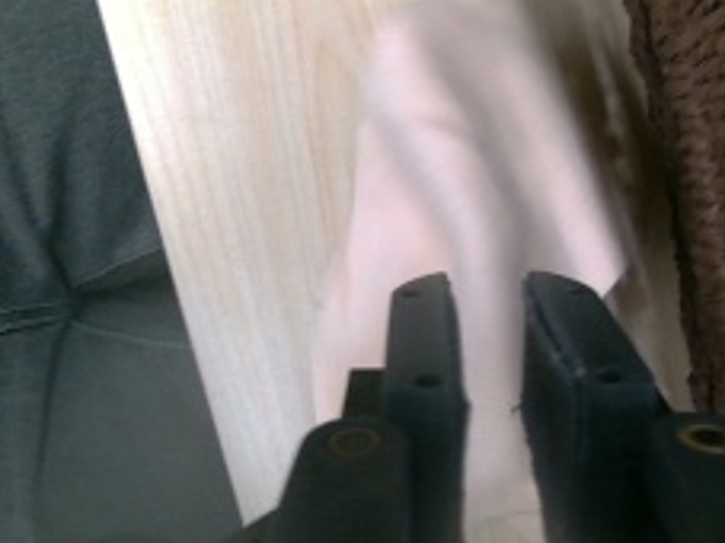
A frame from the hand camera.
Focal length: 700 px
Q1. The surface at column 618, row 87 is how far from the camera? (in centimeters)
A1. 20.1 cm

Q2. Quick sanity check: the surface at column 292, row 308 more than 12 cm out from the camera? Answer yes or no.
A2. yes

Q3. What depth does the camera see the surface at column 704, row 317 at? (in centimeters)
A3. 17.1 cm

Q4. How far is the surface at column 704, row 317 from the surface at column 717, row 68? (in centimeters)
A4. 8.6 cm

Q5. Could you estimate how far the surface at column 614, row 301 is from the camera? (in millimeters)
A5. 207 mm

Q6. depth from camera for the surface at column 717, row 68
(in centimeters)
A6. 10.4 cm

